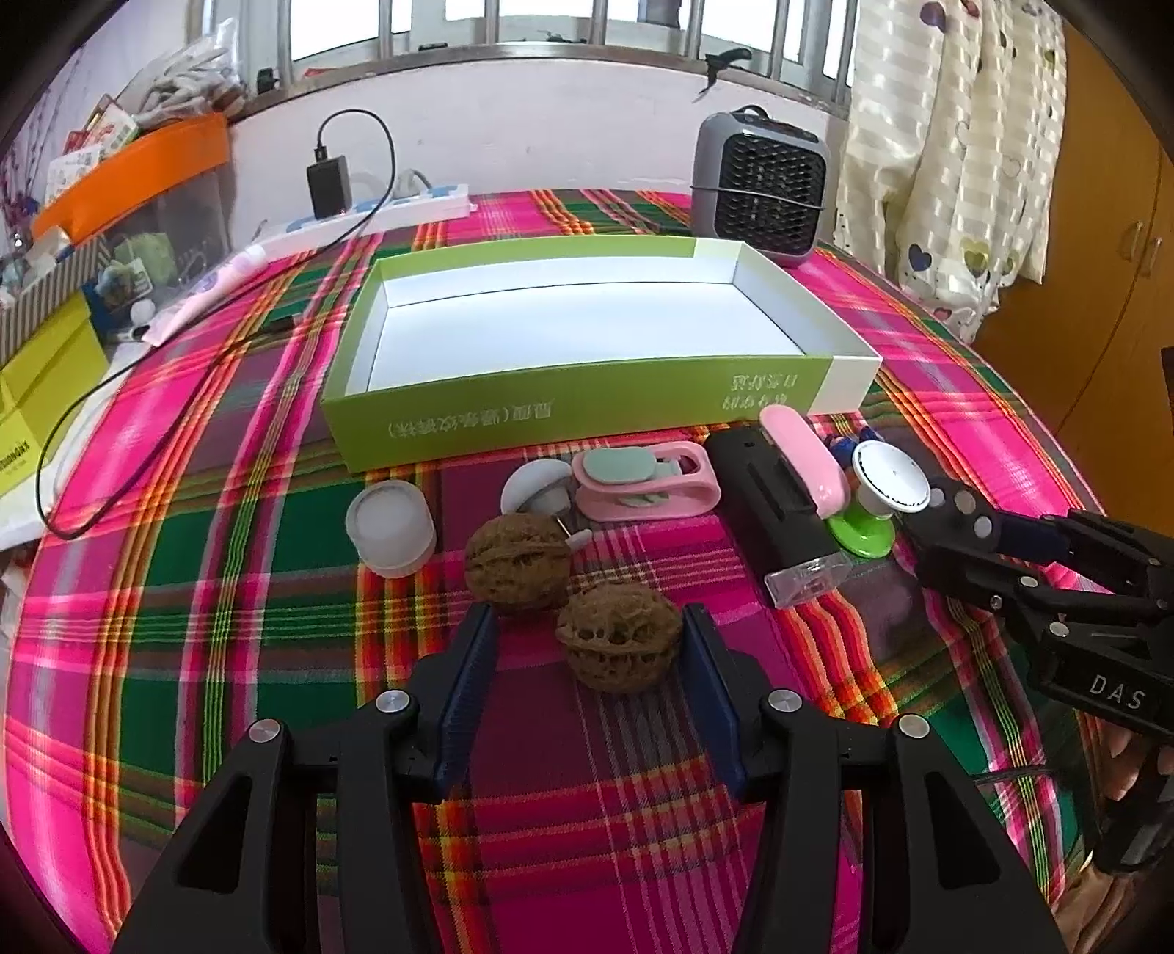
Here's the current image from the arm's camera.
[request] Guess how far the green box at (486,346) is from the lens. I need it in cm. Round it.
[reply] Roughly 22 centimetres from the viewpoint.
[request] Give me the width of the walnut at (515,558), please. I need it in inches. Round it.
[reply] My estimate is 1 inch.
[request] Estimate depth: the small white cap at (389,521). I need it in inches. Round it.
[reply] Roughly 5 inches from the viewpoint.
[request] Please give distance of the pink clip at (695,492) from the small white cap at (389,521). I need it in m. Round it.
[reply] About 0.10 metres, straight-line.
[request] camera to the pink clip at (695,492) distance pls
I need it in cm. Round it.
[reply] 14 centimetres.
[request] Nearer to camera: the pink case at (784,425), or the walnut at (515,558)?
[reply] The walnut, it seems.
